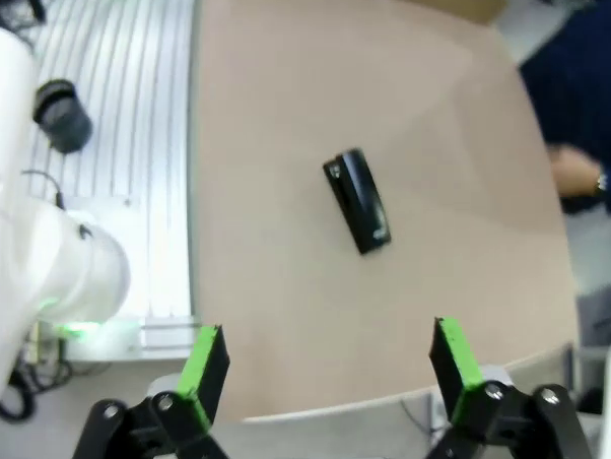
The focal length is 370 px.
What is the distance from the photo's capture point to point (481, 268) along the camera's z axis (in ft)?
1.55

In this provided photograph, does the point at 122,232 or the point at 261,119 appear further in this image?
the point at 122,232

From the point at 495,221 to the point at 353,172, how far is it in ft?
0.83

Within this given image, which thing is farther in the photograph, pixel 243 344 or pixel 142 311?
pixel 142 311

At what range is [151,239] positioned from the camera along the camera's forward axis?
509 millimetres

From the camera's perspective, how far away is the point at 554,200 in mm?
553

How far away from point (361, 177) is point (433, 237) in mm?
138

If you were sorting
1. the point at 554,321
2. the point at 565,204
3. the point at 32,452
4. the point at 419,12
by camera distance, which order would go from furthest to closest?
the point at 32,452 → the point at 565,204 → the point at 419,12 → the point at 554,321

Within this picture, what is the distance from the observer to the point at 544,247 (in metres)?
0.52

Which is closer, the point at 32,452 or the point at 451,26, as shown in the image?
the point at 451,26

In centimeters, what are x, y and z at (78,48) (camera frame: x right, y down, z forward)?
(-42.4, -34.1, 54.2)

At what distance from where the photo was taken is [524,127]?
0.57 meters

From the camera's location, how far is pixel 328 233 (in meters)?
0.43

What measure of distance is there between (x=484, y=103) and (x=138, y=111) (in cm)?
58.2

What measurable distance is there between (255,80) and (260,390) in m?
0.38

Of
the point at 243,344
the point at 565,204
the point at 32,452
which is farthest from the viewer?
the point at 32,452

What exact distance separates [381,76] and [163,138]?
1.147 feet

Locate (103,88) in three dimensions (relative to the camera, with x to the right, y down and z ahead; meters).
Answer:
(-0.348, -0.243, 0.540)

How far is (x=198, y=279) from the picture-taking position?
1.244 feet

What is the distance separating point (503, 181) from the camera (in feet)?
1.72

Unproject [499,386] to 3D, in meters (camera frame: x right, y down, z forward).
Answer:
(0.055, 0.044, 0.089)

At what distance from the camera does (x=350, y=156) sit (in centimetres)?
40.9

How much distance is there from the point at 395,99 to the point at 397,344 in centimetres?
33.9
